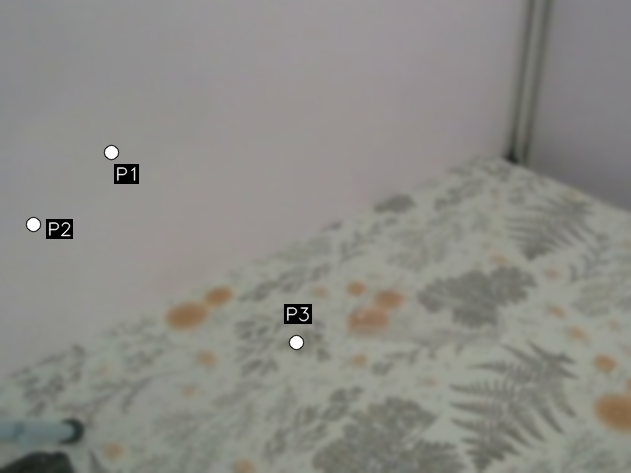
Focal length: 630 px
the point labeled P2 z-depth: 0.539 m
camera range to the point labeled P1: 0.555 m
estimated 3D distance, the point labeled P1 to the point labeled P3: 0.236 m
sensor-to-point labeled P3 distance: 0.598 m
